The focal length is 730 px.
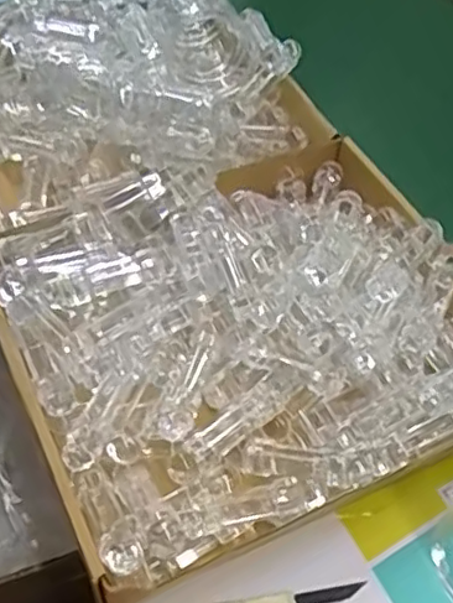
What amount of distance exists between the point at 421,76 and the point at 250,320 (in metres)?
0.836

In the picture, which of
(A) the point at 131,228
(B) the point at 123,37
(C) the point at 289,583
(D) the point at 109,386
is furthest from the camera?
(B) the point at 123,37

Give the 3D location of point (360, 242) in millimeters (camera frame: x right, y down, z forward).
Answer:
(99, -43, 538)

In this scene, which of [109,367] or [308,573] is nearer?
[308,573]

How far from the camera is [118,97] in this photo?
589 mm

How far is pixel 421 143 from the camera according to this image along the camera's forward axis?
1.239 meters

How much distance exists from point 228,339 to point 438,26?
2.737 feet

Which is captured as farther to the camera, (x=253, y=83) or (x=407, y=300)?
(x=253, y=83)

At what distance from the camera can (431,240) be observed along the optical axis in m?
0.514

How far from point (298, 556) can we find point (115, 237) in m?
0.253

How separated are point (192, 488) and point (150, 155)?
0.312 meters

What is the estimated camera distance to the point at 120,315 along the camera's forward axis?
485 mm

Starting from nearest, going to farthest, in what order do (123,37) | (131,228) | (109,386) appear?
(109,386)
(131,228)
(123,37)

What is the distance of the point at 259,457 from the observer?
1.507ft

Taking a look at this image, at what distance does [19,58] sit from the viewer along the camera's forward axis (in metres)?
0.605

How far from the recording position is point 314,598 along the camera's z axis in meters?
0.421

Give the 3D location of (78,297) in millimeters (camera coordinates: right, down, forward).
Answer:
(-99, -2, 495)

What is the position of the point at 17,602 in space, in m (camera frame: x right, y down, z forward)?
(-0.152, 0.220, 0.526)

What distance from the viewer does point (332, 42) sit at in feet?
3.858

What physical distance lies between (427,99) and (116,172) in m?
0.725

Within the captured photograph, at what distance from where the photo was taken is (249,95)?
658 mm
